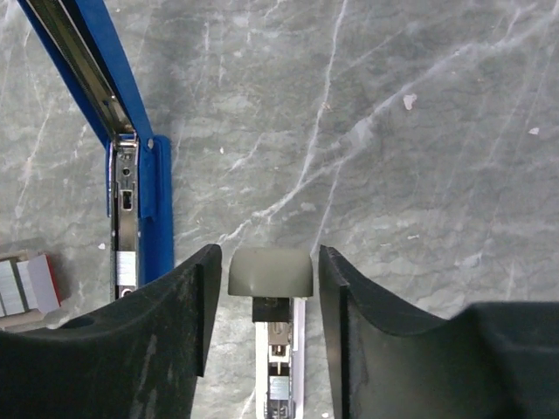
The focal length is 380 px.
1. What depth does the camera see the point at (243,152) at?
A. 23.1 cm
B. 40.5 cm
A
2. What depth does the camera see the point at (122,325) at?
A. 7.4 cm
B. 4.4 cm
A
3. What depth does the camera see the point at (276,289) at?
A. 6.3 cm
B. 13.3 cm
B
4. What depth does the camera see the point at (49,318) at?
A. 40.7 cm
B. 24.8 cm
B
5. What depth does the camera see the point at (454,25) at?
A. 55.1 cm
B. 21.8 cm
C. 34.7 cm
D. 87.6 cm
B
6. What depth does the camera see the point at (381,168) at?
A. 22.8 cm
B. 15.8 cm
A
